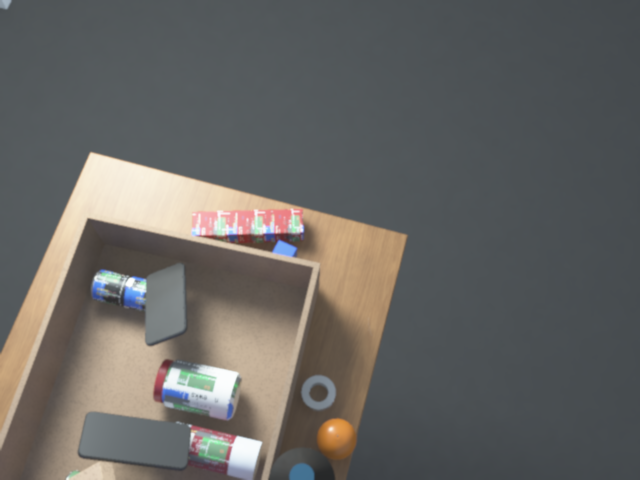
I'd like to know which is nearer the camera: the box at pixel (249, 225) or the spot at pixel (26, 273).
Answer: The box at pixel (249, 225).
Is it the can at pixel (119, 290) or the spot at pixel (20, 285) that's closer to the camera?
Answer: The can at pixel (119, 290).
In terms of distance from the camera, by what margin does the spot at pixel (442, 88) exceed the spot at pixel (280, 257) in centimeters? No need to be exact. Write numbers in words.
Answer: One hundred seventeen centimetres.
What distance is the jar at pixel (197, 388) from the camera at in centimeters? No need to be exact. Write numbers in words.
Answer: One hundred twenty-one centimetres.
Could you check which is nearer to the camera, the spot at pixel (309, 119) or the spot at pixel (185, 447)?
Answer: The spot at pixel (185, 447).
